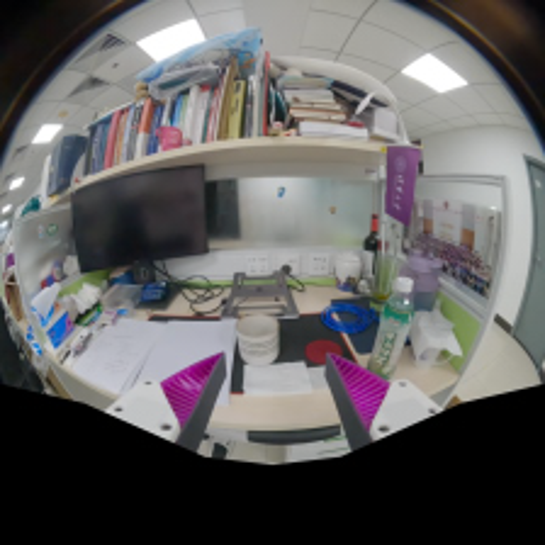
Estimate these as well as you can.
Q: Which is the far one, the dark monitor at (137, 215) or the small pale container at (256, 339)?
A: the dark monitor
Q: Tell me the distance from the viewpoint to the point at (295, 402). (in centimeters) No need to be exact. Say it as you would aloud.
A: thirty-two centimetres
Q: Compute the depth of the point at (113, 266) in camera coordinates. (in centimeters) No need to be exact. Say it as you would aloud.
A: sixty-three centimetres
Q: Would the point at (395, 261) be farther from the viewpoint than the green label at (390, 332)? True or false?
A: true
